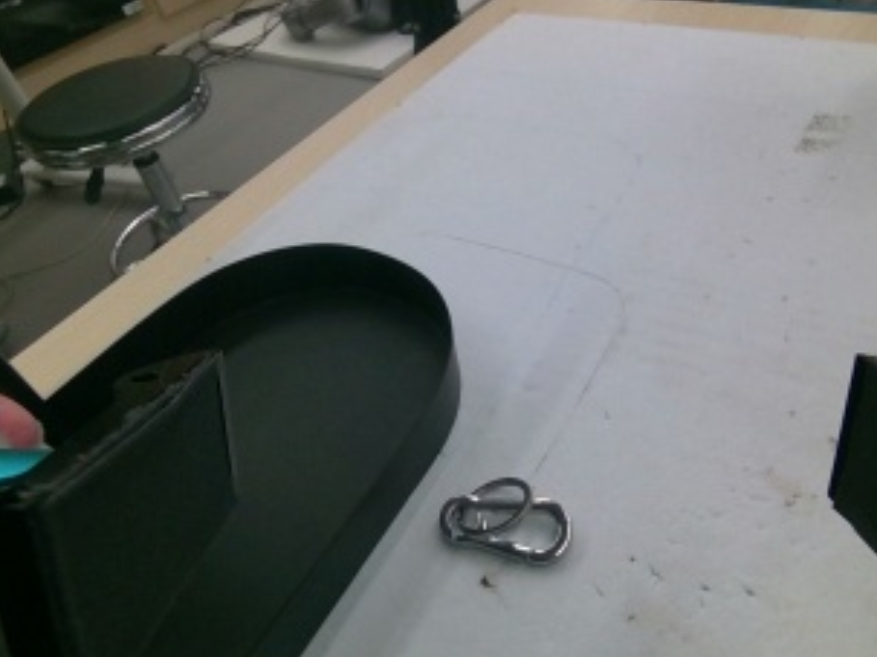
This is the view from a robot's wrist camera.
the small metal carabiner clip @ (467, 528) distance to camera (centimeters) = 23.1
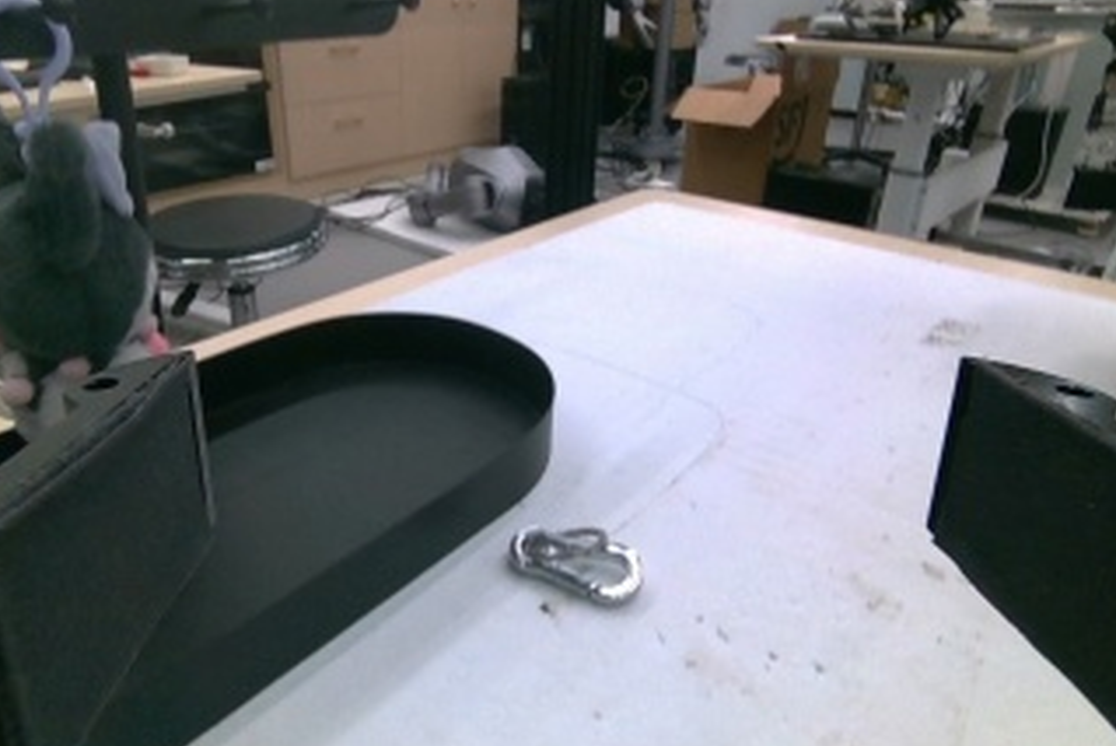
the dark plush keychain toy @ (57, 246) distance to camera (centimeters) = 22.8
